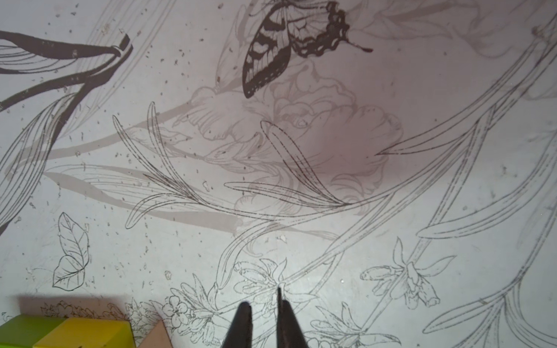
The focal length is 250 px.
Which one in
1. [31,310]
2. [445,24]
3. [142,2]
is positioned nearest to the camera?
[445,24]

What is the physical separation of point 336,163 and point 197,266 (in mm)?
110

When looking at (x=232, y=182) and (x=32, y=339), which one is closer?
(x=232, y=182)

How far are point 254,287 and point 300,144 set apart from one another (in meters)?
0.090

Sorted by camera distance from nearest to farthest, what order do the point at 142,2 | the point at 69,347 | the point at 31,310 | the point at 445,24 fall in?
the point at 445,24
the point at 142,2
the point at 69,347
the point at 31,310

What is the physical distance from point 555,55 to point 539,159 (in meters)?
0.041

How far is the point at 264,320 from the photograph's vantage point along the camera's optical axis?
0.536 ft

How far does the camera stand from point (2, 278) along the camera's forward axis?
0.206 meters

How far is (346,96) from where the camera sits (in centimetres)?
13.1

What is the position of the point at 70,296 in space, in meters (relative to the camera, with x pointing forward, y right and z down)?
(0.193, -0.170, 0.093)

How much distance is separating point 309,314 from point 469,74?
5.74 inches

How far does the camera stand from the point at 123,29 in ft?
0.478

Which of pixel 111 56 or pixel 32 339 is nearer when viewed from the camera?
pixel 111 56

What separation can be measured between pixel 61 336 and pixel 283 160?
20.5 cm

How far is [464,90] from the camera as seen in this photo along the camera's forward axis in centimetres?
12.2

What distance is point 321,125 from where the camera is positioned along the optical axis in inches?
5.34

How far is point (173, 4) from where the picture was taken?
138 millimetres

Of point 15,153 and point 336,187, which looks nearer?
point 336,187

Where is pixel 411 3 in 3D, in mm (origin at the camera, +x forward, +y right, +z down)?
(119, 60, -73)

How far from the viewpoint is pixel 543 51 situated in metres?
0.115

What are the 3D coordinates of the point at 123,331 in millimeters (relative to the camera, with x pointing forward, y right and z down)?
(179, -116, 110)

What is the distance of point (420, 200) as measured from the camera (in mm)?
134

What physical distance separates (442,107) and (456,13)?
3.8 centimetres
